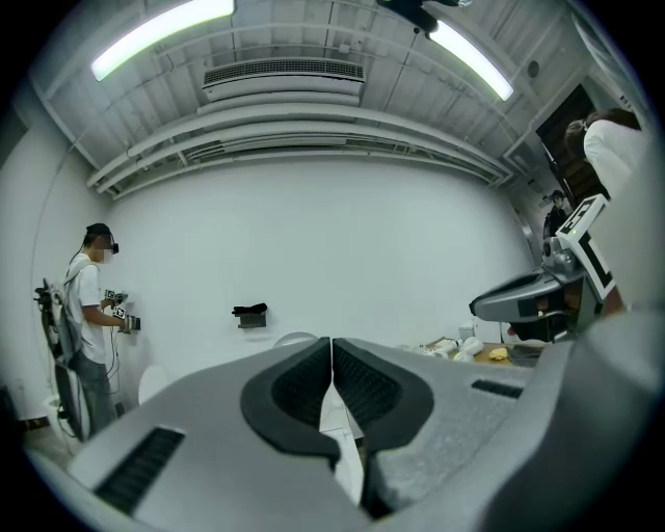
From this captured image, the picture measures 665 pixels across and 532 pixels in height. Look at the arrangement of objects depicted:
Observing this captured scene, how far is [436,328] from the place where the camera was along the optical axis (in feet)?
3.487

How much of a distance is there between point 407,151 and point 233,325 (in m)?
2.464

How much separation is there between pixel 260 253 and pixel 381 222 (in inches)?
39.66

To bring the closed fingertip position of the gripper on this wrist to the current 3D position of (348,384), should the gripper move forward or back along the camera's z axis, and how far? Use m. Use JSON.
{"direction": "back", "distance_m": 0.031}

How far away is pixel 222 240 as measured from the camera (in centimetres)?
104.0

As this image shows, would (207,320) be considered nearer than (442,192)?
Yes

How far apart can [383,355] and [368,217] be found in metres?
1.322

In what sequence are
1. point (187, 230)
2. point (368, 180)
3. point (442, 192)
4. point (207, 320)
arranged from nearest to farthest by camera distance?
point (207, 320)
point (187, 230)
point (368, 180)
point (442, 192)

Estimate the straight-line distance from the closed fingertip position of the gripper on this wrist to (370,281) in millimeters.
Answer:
1039

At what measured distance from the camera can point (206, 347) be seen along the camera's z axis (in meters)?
0.801

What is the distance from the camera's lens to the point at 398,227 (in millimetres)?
1305

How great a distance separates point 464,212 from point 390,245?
53.80 inches

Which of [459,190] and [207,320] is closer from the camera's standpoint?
[207,320]

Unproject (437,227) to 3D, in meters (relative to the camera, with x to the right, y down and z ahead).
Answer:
(1.093, -0.367, 1.396)

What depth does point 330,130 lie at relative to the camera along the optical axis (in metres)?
1.160

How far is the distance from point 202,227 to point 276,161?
93.7 cm

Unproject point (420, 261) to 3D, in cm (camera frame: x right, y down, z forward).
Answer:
(76.3, -1.3, 122.9)

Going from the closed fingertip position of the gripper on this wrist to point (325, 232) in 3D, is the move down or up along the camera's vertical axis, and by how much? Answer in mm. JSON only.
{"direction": "up", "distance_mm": 288}

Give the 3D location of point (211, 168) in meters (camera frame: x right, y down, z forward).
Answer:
(-1.229, -0.970, 1.233)

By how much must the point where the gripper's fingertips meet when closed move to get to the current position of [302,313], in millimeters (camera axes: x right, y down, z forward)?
(-189, 273, 865)

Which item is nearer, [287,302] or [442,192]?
[287,302]

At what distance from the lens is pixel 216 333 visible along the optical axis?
84.5cm

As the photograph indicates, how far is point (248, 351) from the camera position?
84.6cm

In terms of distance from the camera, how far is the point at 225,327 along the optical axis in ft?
2.845

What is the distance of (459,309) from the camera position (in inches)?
45.23

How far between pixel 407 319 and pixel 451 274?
657 millimetres

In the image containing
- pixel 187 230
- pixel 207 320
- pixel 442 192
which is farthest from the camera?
pixel 442 192
